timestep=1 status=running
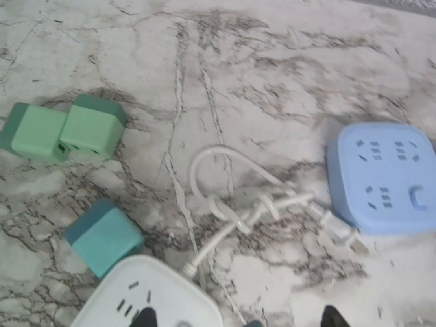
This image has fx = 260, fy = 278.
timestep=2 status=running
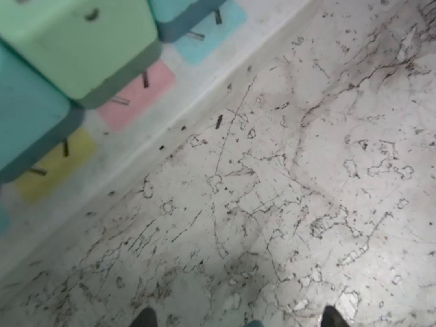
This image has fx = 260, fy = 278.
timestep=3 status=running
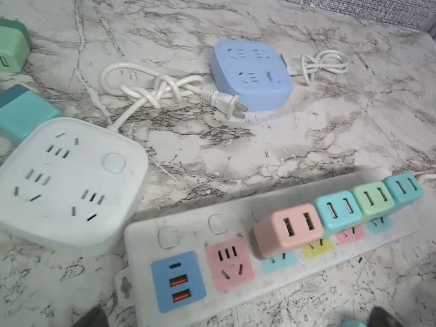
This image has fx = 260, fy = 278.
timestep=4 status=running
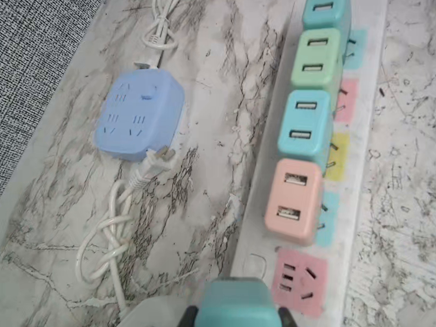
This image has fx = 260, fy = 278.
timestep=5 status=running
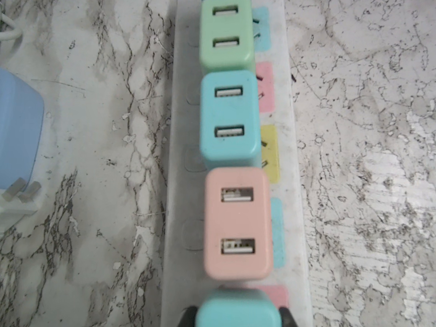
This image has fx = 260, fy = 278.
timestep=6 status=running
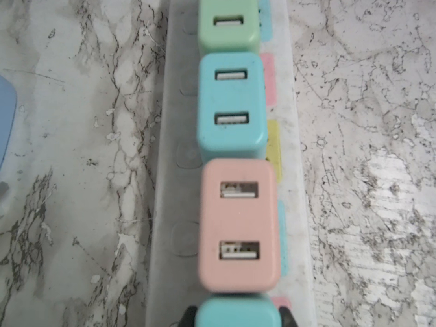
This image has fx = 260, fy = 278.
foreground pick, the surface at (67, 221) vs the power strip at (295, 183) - the power strip at (295, 183)
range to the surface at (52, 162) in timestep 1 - 24 centimetres
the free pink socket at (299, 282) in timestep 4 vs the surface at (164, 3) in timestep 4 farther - the surface at (164, 3) in timestep 4
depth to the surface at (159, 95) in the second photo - 11 centimetres
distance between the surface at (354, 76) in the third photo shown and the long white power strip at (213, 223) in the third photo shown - 37 centimetres
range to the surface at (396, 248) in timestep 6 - 13 centimetres
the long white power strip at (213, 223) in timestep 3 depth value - 22 centimetres
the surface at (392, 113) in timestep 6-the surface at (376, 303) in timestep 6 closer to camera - the surface at (376, 303) in timestep 6
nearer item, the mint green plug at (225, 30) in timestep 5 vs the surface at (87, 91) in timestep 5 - the mint green plug at (225, 30) in timestep 5
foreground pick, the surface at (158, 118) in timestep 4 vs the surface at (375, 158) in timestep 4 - the surface at (375, 158) in timestep 4
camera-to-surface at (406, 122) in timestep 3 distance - 41 centimetres
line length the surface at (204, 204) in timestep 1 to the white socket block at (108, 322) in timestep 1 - 11 centimetres
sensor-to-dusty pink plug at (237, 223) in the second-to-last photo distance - 9 centimetres
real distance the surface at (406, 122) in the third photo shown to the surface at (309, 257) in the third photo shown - 32 centimetres
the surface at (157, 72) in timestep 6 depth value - 18 centimetres
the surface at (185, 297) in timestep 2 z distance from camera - 12 centimetres
